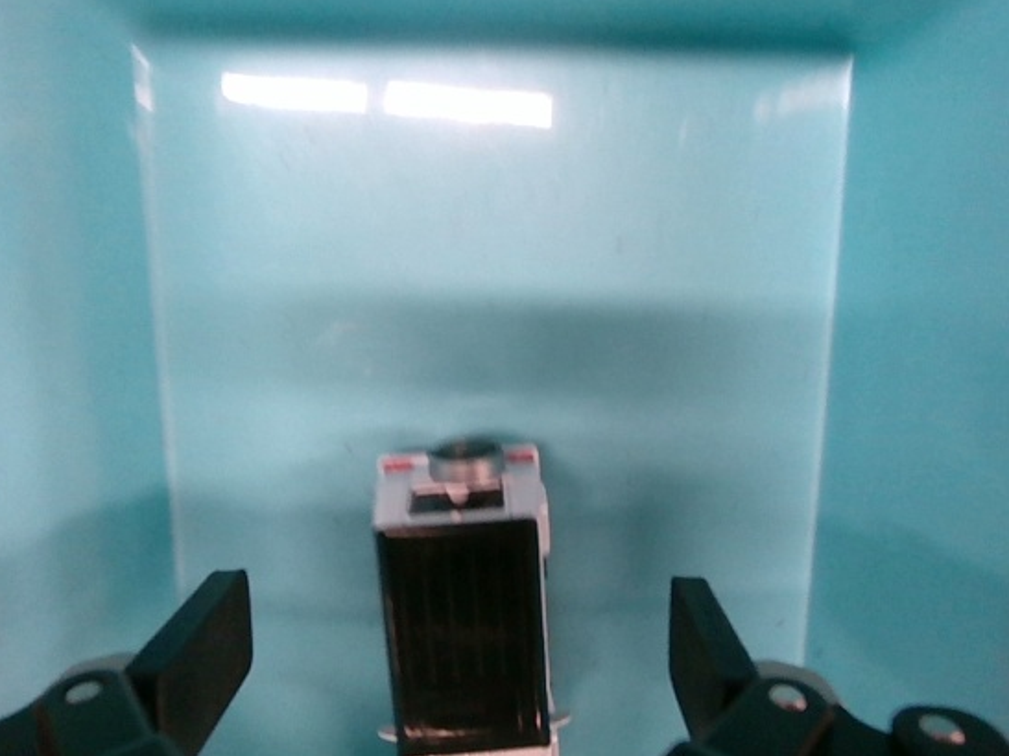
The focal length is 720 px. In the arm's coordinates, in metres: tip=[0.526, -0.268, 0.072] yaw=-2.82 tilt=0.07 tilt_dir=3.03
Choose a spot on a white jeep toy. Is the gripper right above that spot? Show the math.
White jeep toy: at (465, 618)
Where the gripper would land: (466, 554)
Offset right in the image ≈ 0.000 m
Offset up in the image ≈ -0.018 m
Image right, in the arm's axes = (cos(yaw), sin(yaw)) = (cos(-2.82), sin(-2.82)) = (-0.949, -0.316)
Image up, in the arm's axes = (-sin(yaw), cos(yaw)) = (0.316, -0.949)
Move = offset right · image right + offset up · image up = 0.000 · (-0.949, -0.316) + (-0.018) · (0.316, -0.949) = (-0.006, 0.017) m
New position = tip + move = (0.526, -0.268) + (-0.006, 0.017) = (0.520, -0.251) m
Distance to move = √((-0.006)² + 0.017²) = 0.018 m
Lined up (within 0.02 m)? 0.018 < 0.02, so yes
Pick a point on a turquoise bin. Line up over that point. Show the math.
Turquoise bin: at (30, 259)
Where the gripper would land: (466, 554)
Offset right in the image ≈ -0.101 m
Offset up in the image ≈ 0.078 m
Image right, in the arm's axes = (cos(yaw), sin(yaw)) = (cos(-2.82), sin(-2.82)) = (-0.949, -0.316)
Image up, in the arm's axes = (-sin(yaw), cos(yaw)) = (0.316, -0.949)
Move = offset right · image right + offset up · image up = -0.101 · (-0.949, -0.316) + 0.078 · (0.316, -0.949) = (0.120, -0.042) m
New position = tip + move = (0.526, -0.268) + (0.120, -0.042) = (0.646, -0.310) m
Distance to move = √(0.120² + (-0.042)²) = 0.127 m
Lined up already (within 0.02 m)? 0.127 ≥ 0.02, so no
